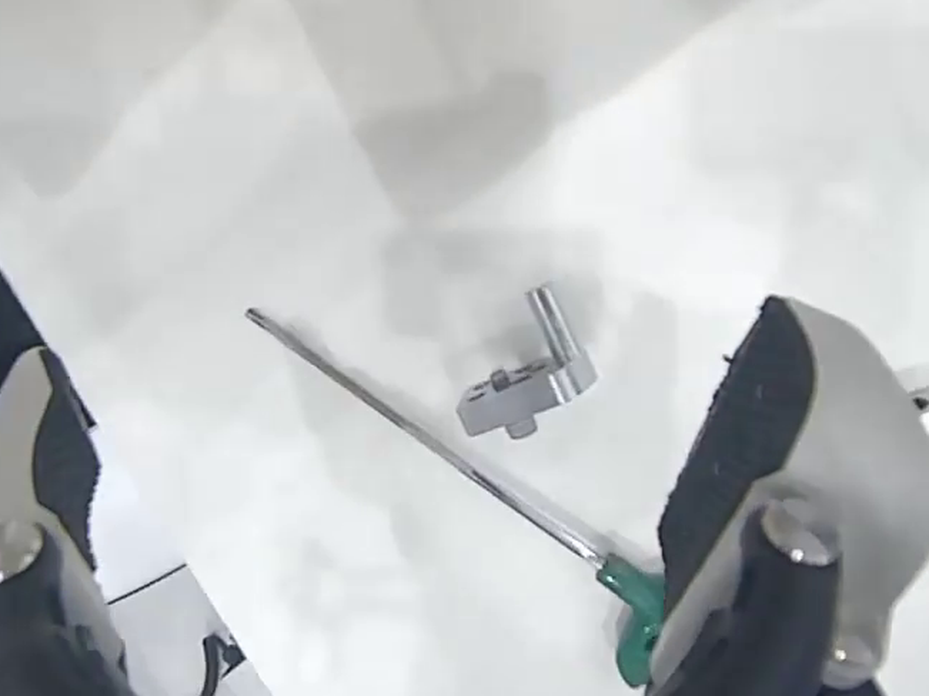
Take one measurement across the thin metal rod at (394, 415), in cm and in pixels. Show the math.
Physical size ≈ 15.2 cm
Edge pixels: (247, 314), (604, 561)
Size in pixels = √((604 − 247)² + (561 − 314)²) = 434 px
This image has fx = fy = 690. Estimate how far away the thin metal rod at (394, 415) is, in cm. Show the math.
Depth = focal length × physical size / size in pixels = 690 × 15.2 / 434 = 24.2 cm
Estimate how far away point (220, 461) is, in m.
0.266
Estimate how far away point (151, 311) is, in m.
0.260
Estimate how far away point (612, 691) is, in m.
0.242
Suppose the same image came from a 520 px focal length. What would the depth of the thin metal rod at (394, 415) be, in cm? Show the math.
Depth = focal length × physical size / size in pixels = 520 × 15.2 / 434 = 18.2 cm
